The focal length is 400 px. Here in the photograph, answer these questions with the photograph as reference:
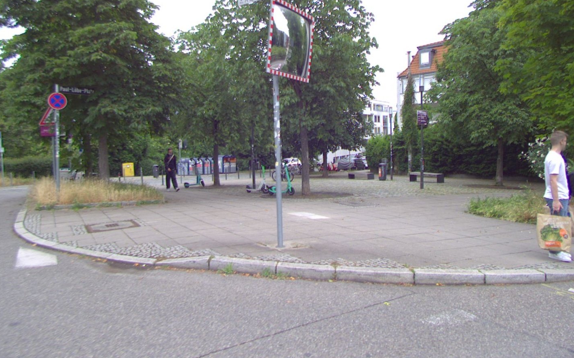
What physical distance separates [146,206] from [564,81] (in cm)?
1039

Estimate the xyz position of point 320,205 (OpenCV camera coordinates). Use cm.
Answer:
(85, 63, 1033)

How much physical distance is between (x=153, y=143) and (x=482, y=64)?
32510mm

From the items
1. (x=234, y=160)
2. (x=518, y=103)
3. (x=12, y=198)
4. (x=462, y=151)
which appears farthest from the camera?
(x=234, y=160)

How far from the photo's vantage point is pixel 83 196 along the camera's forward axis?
34.1ft

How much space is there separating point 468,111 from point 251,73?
13.3 meters

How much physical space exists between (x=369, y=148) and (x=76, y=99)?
98.8ft

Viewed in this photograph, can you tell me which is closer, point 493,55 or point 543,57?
point 543,57

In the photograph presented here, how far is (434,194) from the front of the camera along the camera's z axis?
13.6 metres

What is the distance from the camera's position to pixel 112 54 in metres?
9.62

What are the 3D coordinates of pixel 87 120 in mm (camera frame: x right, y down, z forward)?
(-5576, -1578, 10997)

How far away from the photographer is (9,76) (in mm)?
10123

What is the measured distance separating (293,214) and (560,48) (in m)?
8.37

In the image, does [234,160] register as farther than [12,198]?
Yes

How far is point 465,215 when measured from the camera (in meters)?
9.20

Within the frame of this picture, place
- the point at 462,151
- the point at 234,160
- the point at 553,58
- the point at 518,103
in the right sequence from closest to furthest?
the point at 553,58, the point at 518,103, the point at 462,151, the point at 234,160

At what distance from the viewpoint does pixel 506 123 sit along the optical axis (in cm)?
1832

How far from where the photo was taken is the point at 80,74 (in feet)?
36.4

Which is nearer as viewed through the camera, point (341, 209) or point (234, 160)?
point (341, 209)

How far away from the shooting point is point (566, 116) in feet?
30.7

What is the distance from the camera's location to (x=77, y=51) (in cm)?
934

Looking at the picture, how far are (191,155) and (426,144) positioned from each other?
25.6m

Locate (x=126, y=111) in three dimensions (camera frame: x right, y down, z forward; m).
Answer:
(-4.16, -1.69, 10.22)
